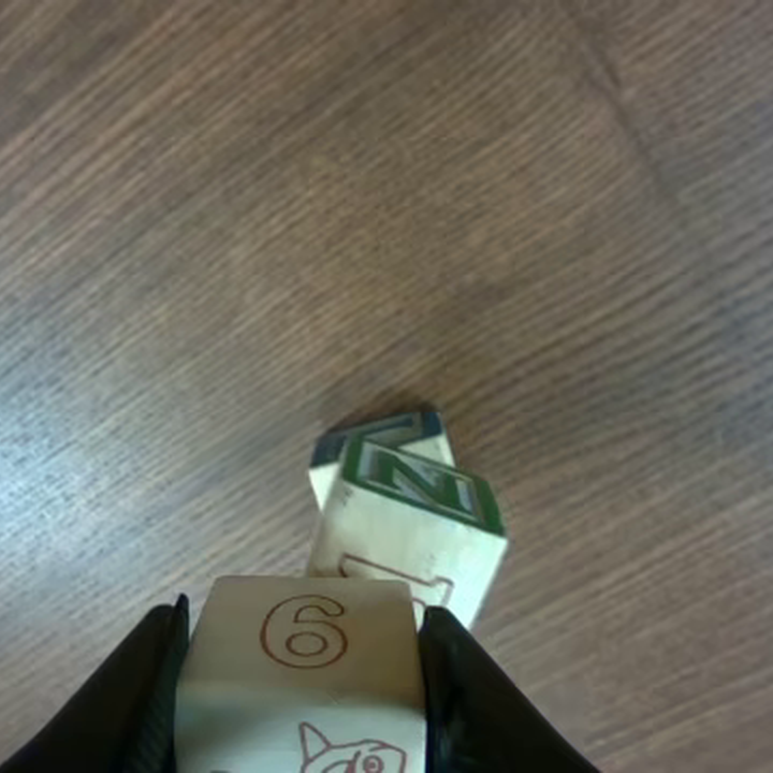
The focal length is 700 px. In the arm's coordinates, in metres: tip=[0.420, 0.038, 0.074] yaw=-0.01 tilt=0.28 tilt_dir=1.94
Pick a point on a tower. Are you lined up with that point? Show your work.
Tower: at (409, 535)
Going straight down, the gripper lands at: (301, 640)
Gap right in the image ~ 0.016 m
Gap up in the image ~ 0.005 m
Image right, in the arm's axes = (cos(yaw), sin(yaw)) = (cos(-0.01), sin(-0.01)) = (1.000, -0.010)
Image up, in the arm's axes = (-sin(yaw), cos(yaw)) = (0.010, 1.000)
Move = gap right * image right + gap up * image up = 0.016 * (1.000, -0.010) + 0.005 * (0.010, 1.000) = (0.016, 0.005) m
Target = tip + move = (0.420, 0.038) + (0.016, 0.005) = (0.436, 0.043) m
Distance to move = sqrt(0.016**2 + 0.005**2) = 0.017 m
Lined up (within 0.02 m)? 0.017 < 0.02, so yes
